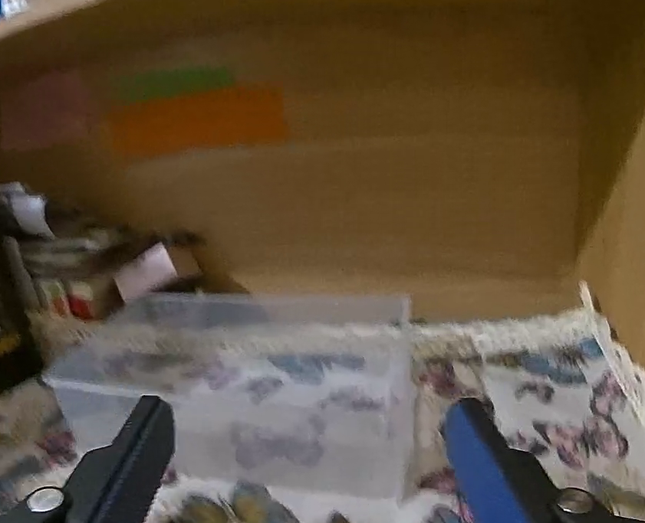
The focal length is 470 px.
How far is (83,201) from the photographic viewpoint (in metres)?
0.529

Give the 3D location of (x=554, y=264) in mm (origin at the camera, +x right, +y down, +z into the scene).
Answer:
(262, 1, 490)

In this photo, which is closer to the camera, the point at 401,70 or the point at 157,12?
the point at 157,12

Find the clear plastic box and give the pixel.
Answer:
(244, 394)

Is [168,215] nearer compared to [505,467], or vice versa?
[505,467]

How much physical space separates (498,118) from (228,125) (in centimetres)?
28.3

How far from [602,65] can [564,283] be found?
0.249 m

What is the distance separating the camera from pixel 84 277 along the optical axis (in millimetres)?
446

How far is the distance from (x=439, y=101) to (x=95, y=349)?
39.7cm

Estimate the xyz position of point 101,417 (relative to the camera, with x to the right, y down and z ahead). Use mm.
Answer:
(-157, 110, 299)

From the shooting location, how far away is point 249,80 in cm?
46.7

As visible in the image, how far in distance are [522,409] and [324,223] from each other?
28.1 cm

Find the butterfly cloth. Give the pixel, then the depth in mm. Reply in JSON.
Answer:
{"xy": [589, 394], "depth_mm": 348}

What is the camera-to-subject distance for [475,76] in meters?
0.439

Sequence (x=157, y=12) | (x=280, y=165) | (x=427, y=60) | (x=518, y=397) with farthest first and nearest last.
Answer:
(x=280, y=165), (x=427, y=60), (x=518, y=397), (x=157, y=12)

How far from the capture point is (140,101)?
0.484m

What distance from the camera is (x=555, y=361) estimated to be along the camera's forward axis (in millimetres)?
396

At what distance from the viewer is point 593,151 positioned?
0.410 metres

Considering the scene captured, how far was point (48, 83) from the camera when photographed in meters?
0.482
